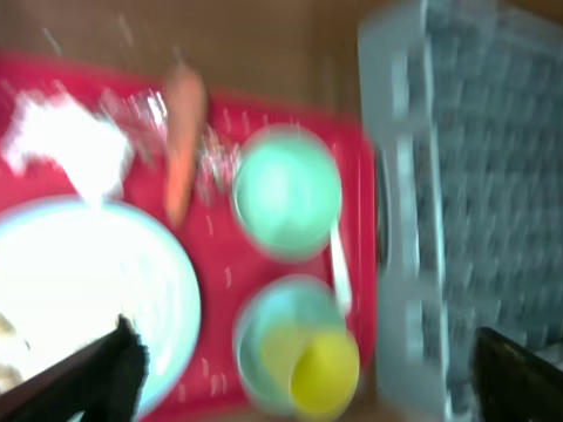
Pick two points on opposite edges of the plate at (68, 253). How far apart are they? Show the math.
Real span: about 13.8 cm
Edge pixels: (37, 369), (113, 203)
Apparent span = sqrt((113 - 37)^2 + (369 - 203)^2) = 183 px
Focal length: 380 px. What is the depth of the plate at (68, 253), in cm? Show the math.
Depth = focal length * real span / apparent span = 380 * 13.8 / 183 = 28.7 cm
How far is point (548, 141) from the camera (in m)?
0.60
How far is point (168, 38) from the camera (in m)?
0.36
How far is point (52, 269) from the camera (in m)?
0.30
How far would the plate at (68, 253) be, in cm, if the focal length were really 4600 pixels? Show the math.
Depth = focal length * real span / apparent span = 4600 * 13.8 / 183 = 346.9 cm
